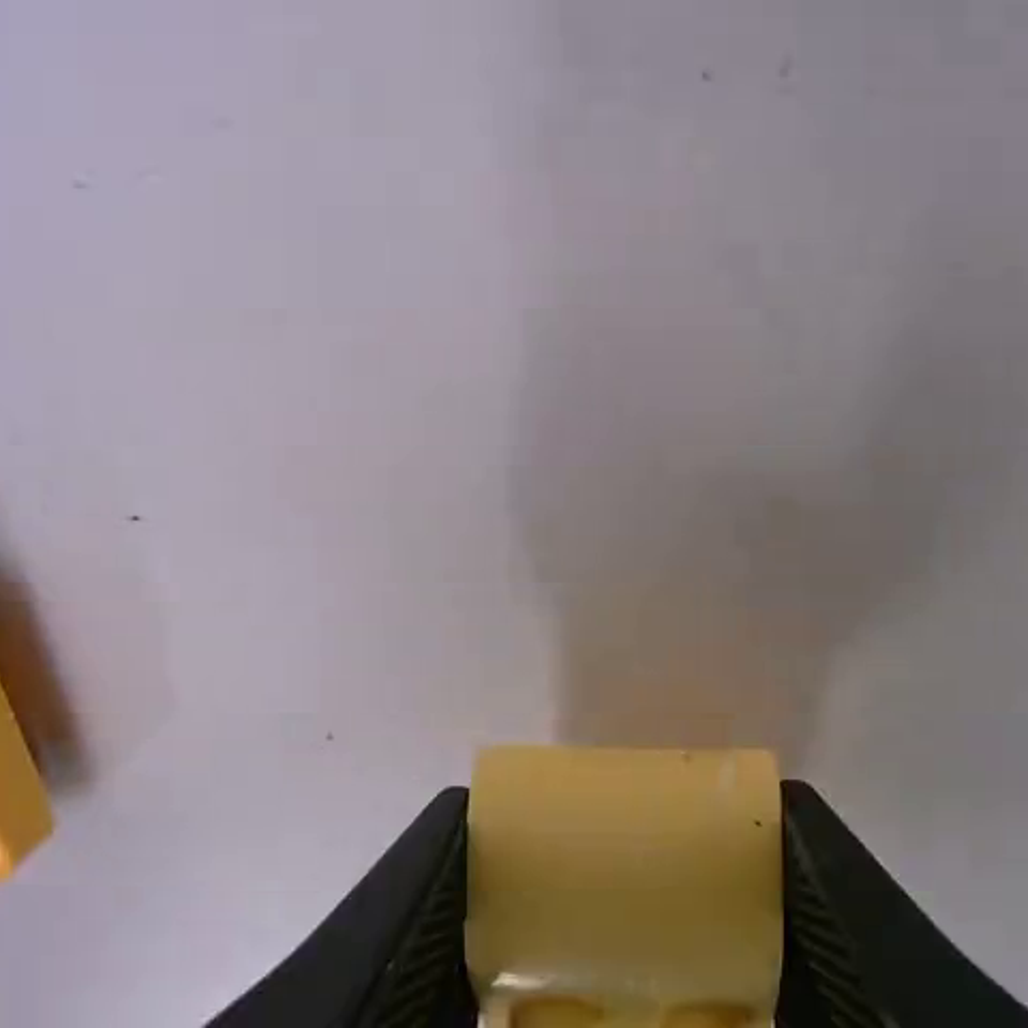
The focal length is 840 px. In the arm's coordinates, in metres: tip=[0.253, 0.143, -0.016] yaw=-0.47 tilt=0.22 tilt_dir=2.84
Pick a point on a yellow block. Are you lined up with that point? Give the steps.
Yellow block: at (626, 868)
Where the gripper would land: (634, 831)
Gap right in the picture ≈ 0.002 m
Gap up in the picture ≈ 0.005 m (as if seen from straight overhead; perspective puts the point's pixel below the landing spot)
Picture right, in the arm's axes = (cos(yaw), sin(yaw)) = (cos(-0.47), sin(-0.47)) = (0.892, -0.453)
Picture up, in the arm's axes = (-sin(yaw), cos(yaw)) = (0.453, 0.892)
Move = gap right × picture right + gap up × picture up = 0.002 × (0.892, -0.453) + 0.005 × (0.453, 0.892) = (0.004, 0.004) m
New position = tip + move = (0.253, 0.143) + (0.004, 0.004) = (0.257, 0.147) m
Distance to move = √(0.004² + 0.004²) = 0.006 m
Lined up (within 0.02 m)? 0.006 < 0.02, so yes
